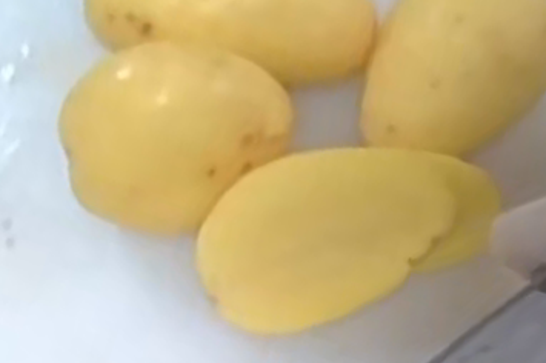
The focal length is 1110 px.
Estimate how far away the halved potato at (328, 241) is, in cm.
47.7
